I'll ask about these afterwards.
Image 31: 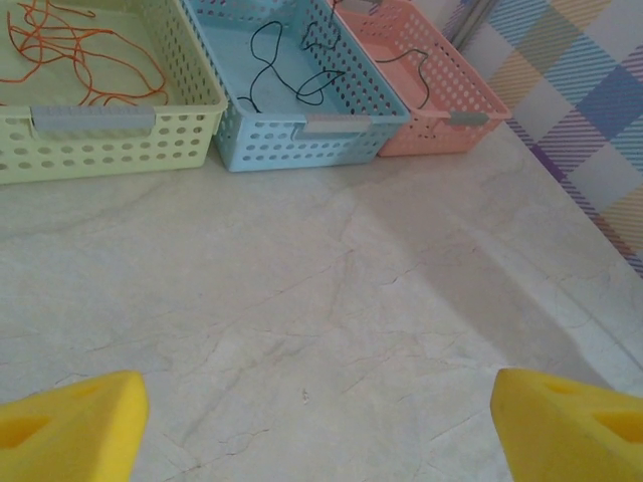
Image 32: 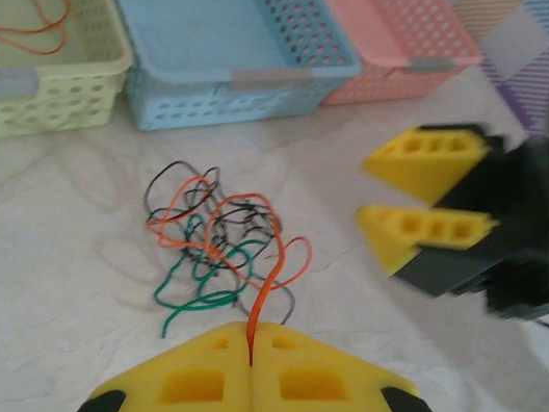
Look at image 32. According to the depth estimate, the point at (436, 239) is 20.3 centimetres from the camera.
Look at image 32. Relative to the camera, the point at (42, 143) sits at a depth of 30.3 centimetres.
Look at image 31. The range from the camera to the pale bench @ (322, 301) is 36.1 centimetres.
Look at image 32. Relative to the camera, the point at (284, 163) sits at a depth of 40.0 centimetres.
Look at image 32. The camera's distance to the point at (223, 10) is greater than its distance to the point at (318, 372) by 38.2 centimetres.
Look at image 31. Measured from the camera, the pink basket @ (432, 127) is 49.3 centimetres away.
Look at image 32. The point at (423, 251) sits 20.1 centimetres from the camera.
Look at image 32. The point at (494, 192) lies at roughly 24.5 centimetres from the camera.
